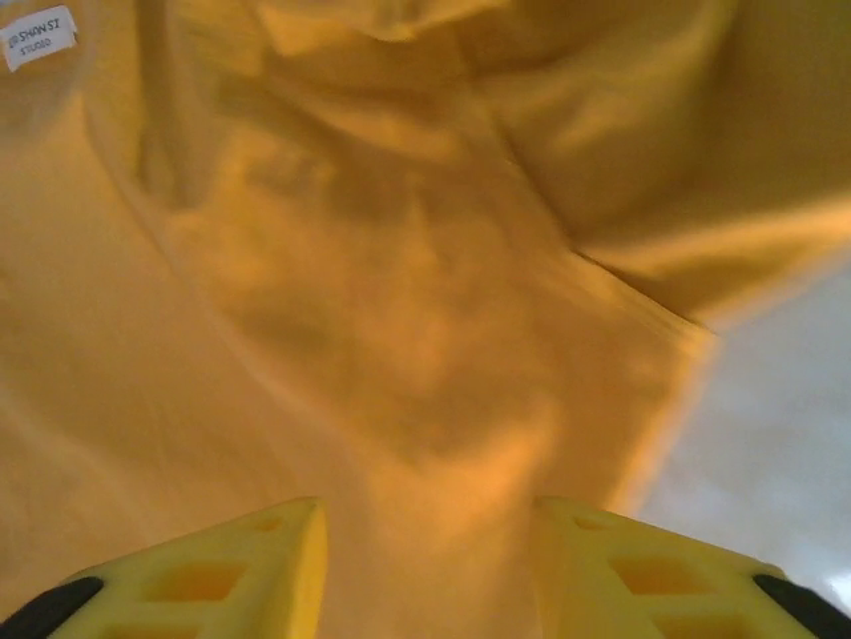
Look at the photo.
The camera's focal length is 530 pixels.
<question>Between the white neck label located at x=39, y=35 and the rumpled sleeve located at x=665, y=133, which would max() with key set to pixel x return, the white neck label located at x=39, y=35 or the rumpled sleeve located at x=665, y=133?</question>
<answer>the rumpled sleeve</answer>
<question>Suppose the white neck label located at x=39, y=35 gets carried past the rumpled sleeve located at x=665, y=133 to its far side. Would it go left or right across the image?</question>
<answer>right</answer>
